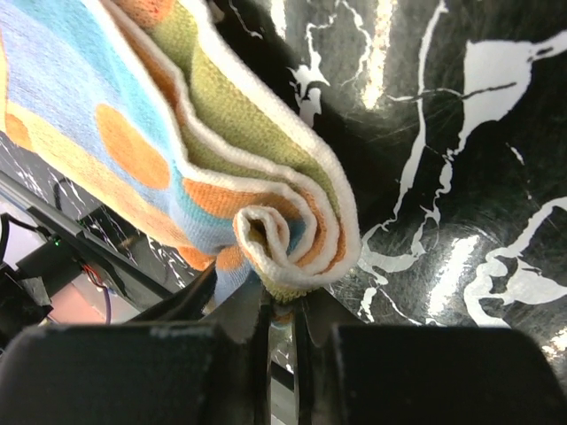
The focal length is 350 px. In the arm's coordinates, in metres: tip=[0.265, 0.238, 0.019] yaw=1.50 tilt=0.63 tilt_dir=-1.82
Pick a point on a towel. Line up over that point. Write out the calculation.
Towel: at (128, 93)
Spot straight below the gripper: (298, 244)
Error right in the picture ≈ -0.056 m
Error up in the picture ≈ 0.065 m
Picture right, in the arm's axes = (cos(yaw), sin(yaw)) = (cos(1.50), sin(1.50)) = (0.071, 0.997)
Picture up, in the arm's axes = (-sin(yaw), cos(yaw)) = (-0.997, 0.071)
Move = error right × picture right + error up × picture up = -0.056 × (0.071, 0.997) + 0.065 × (-0.997, 0.071) = (-0.069, -0.051) m
Target = tip + move = (0.265, 0.238) + (-0.069, -0.051) = (0.196, 0.187) m
Length of the move = √((-0.069)² + (-0.051)²) = 0.086 m
Lined up before moving (within 0.02 m)? 0.086 ≥ 0.02, so no
